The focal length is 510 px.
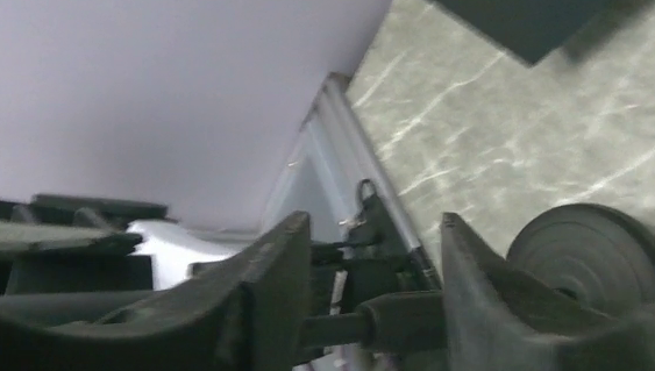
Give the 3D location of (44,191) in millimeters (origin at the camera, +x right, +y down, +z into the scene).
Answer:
(-343, 5, 666)

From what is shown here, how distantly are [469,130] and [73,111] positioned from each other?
44.2 centimetres

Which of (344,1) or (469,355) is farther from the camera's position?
(344,1)

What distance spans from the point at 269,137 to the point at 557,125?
42.6 cm

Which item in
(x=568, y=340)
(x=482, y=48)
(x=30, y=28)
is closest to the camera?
(x=568, y=340)

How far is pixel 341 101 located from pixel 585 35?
0.324m

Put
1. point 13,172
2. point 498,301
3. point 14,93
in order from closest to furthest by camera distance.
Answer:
point 498,301, point 14,93, point 13,172

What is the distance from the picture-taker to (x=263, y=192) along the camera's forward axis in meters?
0.752

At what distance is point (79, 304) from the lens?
0.162 m

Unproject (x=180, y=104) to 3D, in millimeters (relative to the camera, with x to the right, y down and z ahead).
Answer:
(-170, -97, 618)

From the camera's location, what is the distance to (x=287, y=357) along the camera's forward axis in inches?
4.89

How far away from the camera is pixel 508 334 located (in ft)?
0.198

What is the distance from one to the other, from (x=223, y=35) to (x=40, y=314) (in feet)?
1.490

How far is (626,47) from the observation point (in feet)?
0.938

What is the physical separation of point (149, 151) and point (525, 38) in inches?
19.59

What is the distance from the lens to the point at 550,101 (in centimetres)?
33.3

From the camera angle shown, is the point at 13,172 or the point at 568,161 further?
the point at 13,172

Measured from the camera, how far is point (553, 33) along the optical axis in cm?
29.3

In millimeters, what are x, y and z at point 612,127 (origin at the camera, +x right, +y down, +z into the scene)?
(176, -36, 290)

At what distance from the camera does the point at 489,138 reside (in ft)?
1.257

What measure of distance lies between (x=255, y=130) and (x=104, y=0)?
0.748ft

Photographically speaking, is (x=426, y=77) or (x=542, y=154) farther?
(x=426, y=77)

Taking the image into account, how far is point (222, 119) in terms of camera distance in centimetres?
64.7
